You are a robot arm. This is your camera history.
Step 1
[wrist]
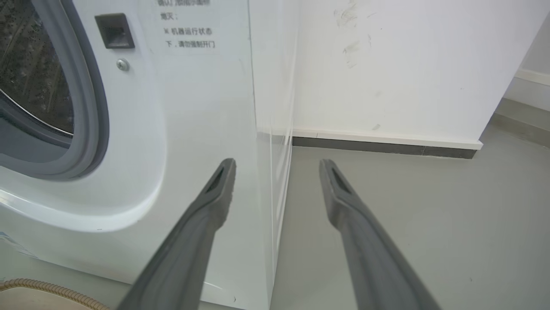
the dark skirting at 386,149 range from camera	31.7 inches
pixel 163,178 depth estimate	7.8 inches
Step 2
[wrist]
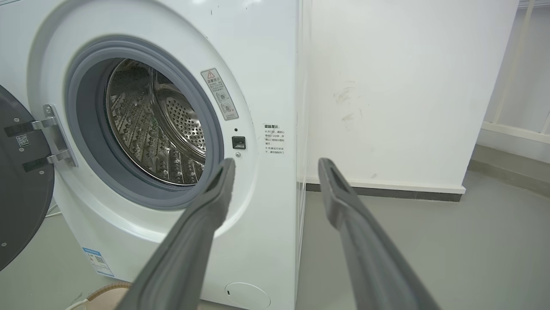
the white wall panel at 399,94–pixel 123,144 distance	36.7 inches
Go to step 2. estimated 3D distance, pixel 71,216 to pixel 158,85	18.1 inches
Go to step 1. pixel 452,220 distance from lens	22.4 inches
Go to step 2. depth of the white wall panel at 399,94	31.6 inches
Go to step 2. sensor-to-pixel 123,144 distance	21.3 inches
